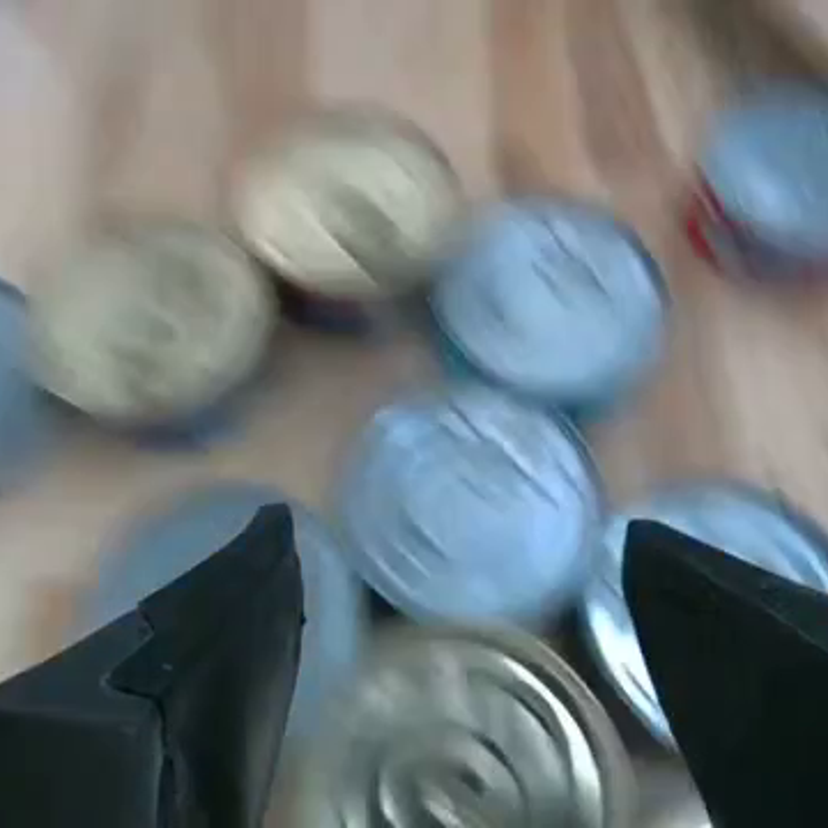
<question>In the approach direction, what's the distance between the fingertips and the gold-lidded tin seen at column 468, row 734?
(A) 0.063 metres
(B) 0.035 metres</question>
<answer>A</answer>
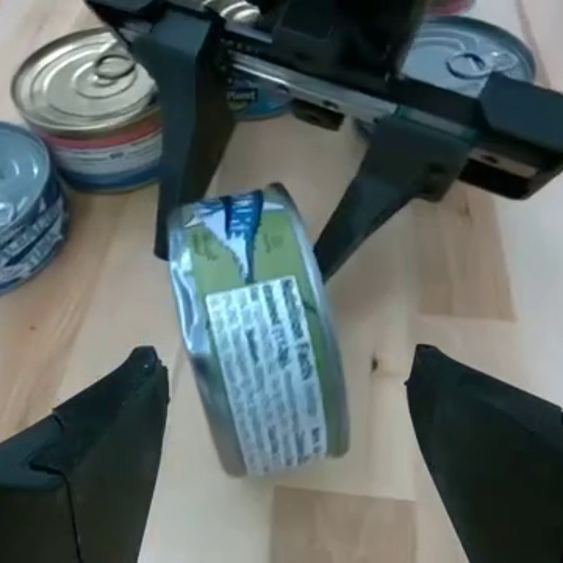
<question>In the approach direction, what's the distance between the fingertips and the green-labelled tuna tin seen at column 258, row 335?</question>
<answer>0.015 metres</answer>
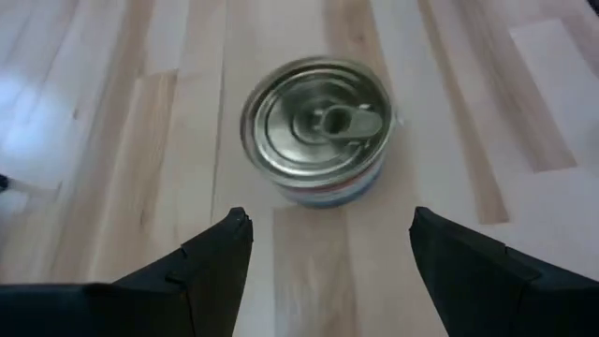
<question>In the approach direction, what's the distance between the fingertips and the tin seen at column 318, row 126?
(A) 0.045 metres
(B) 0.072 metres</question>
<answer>B</answer>
